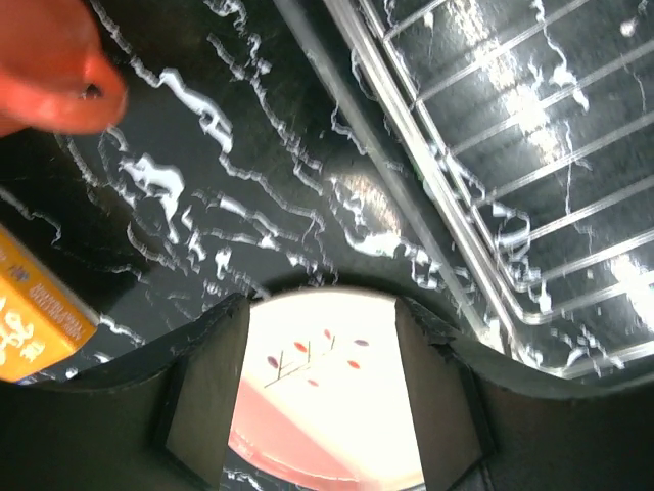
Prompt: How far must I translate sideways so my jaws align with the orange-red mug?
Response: left by 0.113 m

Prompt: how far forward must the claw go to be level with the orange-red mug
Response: 0.083 m

